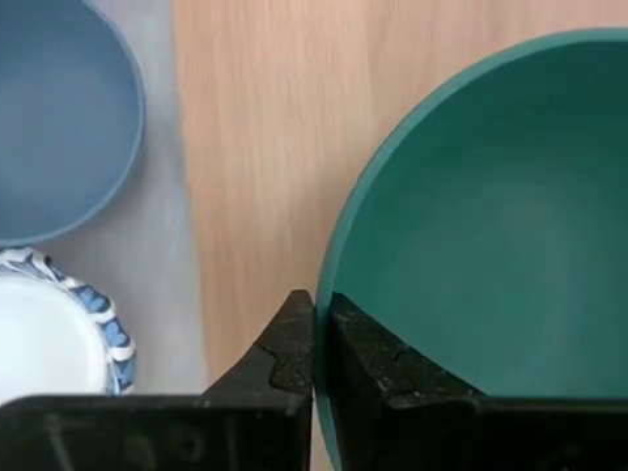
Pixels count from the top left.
### From the camera, how far is point [302, 220] in cm? Tell me briefly.
Roughly 17.8 centimeters from the viewpoint.

### Depth estimate for point [418, 139], please. Measure in cm. Answer in a sentence.
That's 12.1 centimeters.

### how far away is point [500, 259] from the camera in this shot
Measure in cm. Tell me briefly.
About 15.1 centimeters from the camera.

### In this picture, how far from the camera is point [272, 234] in cm? Answer in a sentence.
Point [272, 234] sits about 17.5 centimeters away.

